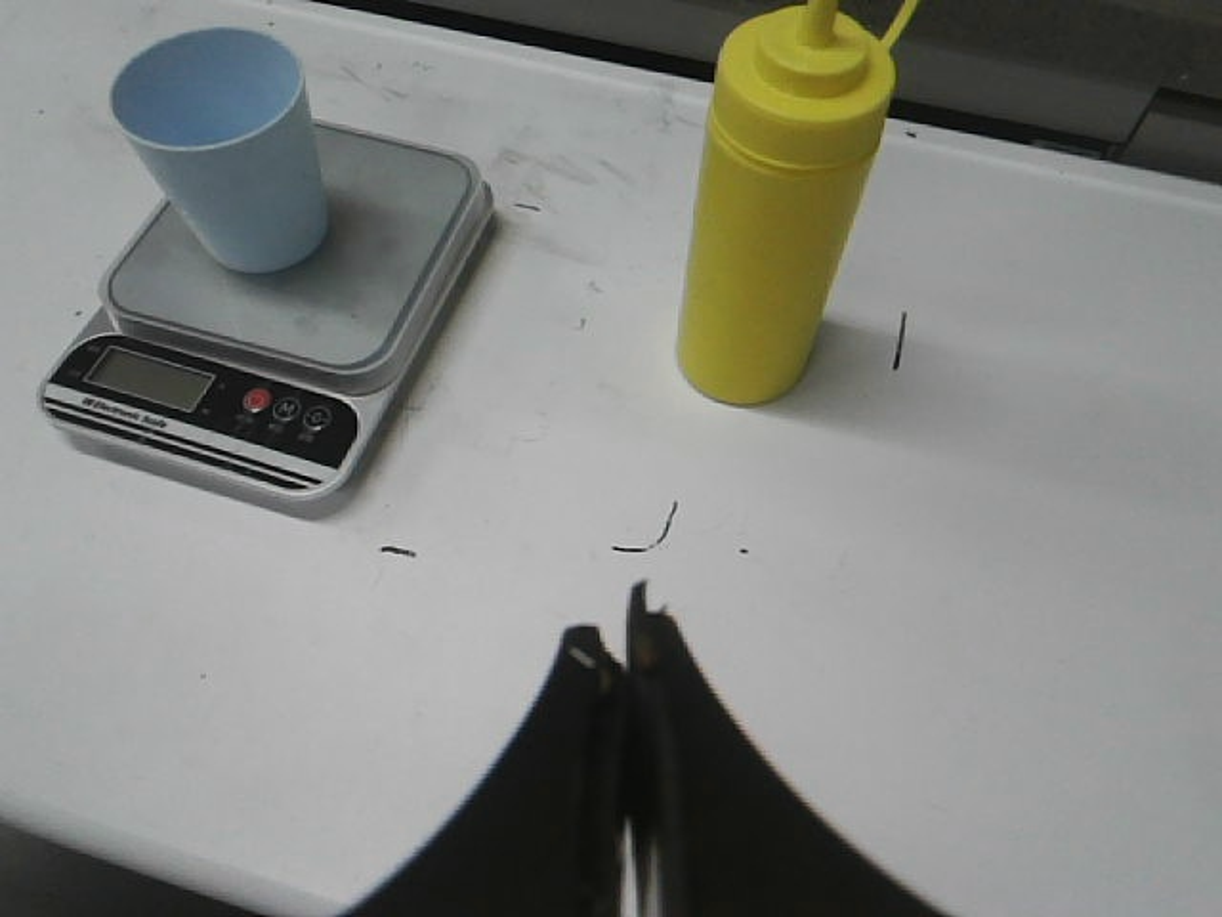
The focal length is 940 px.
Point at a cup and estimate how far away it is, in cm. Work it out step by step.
Location: (210, 104)
Opposite edges: (164, 194), (306, 99)
Span in pixels = sqrt((306 - 164)**2 + (194 - 99)**2) = 171 px
Actual span ~ 7.0 cm
Distance from the camera = focal length * actual span / span in pixels = 940 * 7.0 / 171 = 38.5 cm
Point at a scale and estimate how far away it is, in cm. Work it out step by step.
Location: (249, 386)
Opposite edges: (140, 229), (409, 379)
Span in pixels = sqrt((409 - 140)**2 + (379 - 229)**2) = 308 px
Actual span ~ 14.8 cm
Distance from the camera = focal length * actual span / span in pixels = 940 * 14.8 / 308 = 45.2 cm
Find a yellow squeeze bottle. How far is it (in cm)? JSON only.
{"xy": [804, 85], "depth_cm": 30.9}
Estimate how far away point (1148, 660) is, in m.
0.382
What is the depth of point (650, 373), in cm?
45.6
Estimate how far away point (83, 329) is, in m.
0.437
